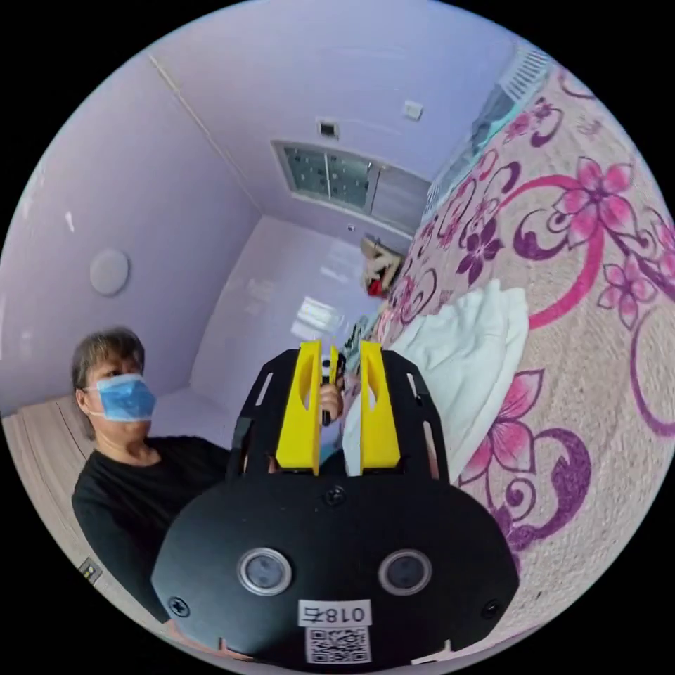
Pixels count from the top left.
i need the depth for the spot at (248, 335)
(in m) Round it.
2.7
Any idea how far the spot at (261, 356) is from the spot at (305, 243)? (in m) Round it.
1.7
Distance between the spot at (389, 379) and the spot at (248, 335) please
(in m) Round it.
2.9
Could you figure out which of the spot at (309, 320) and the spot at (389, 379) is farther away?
spot at (309, 320)
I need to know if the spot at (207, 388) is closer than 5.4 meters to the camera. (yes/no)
yes
